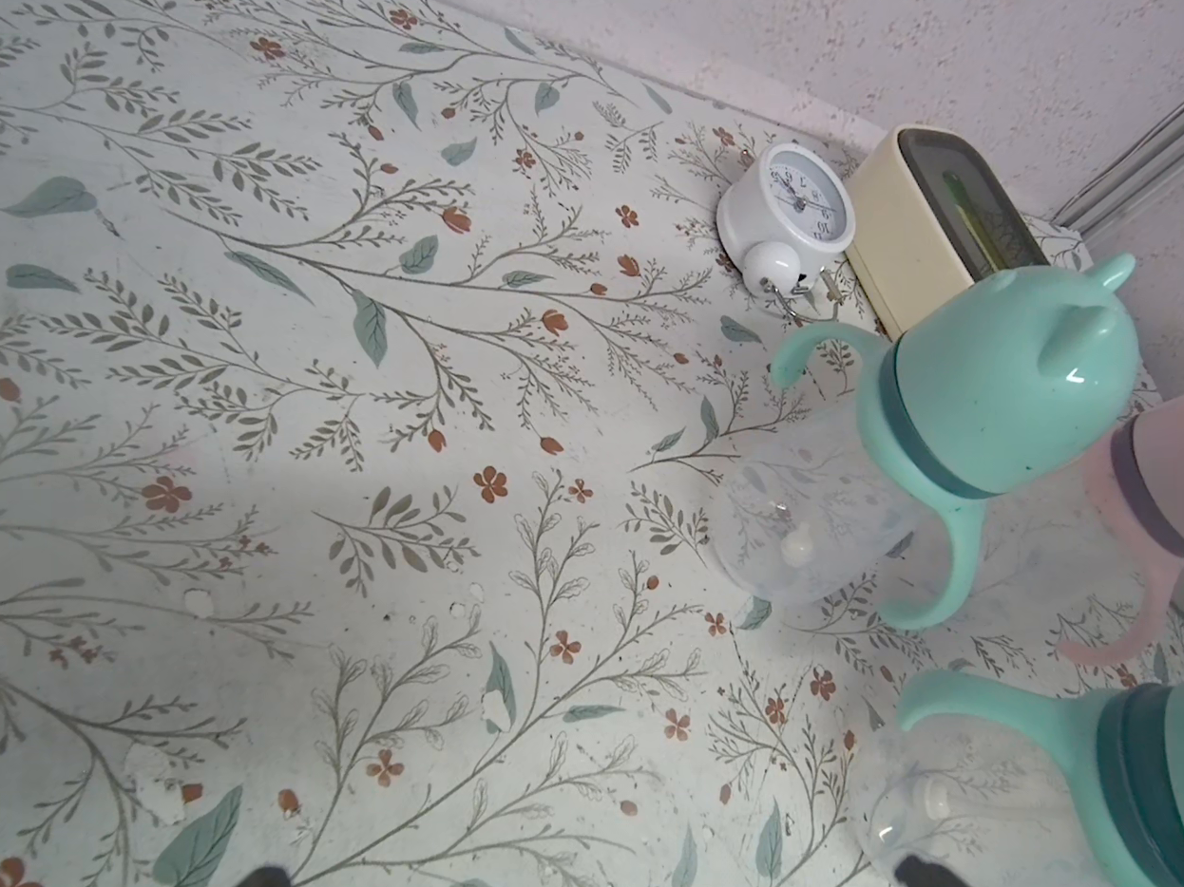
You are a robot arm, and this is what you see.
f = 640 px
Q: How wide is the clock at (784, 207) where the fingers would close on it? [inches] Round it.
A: 4
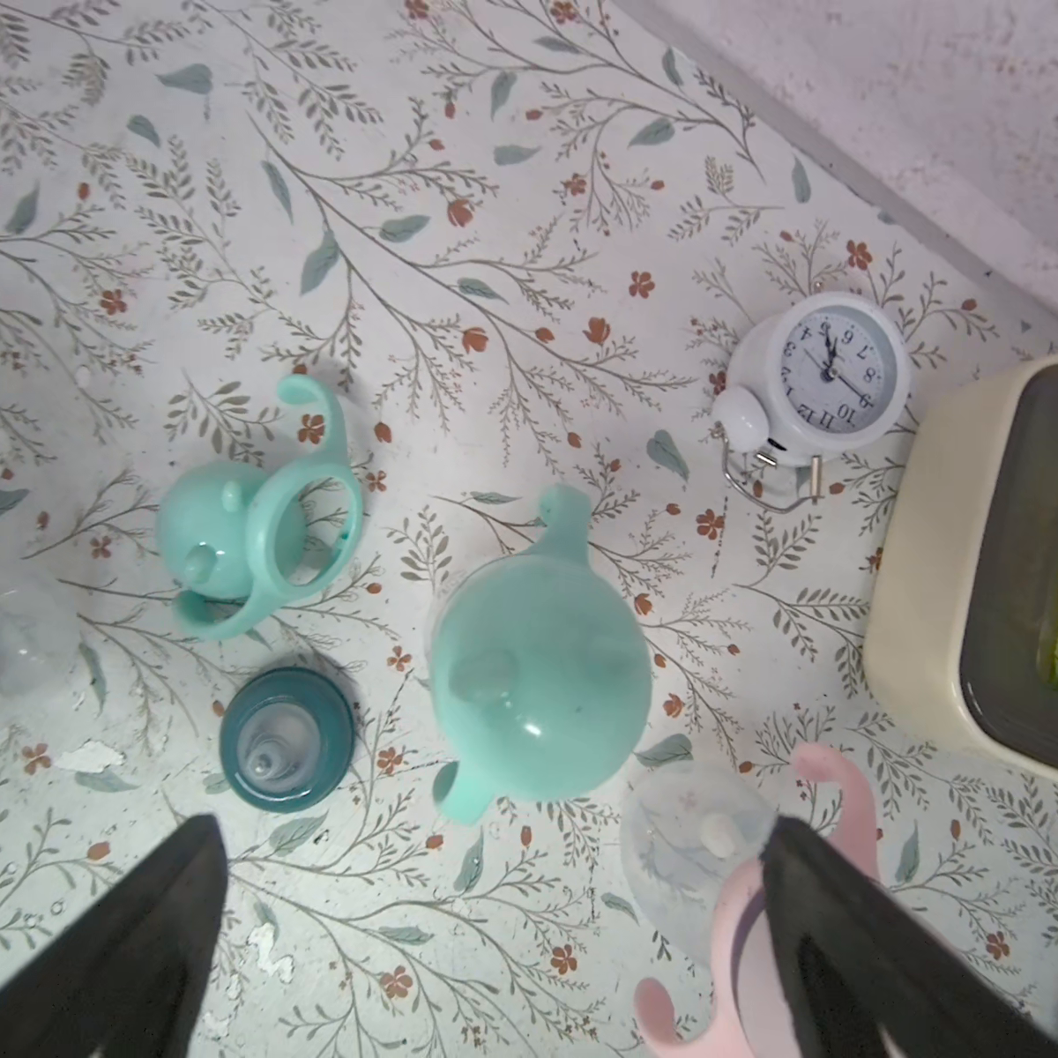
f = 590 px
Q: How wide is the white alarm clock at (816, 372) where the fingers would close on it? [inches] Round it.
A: 4
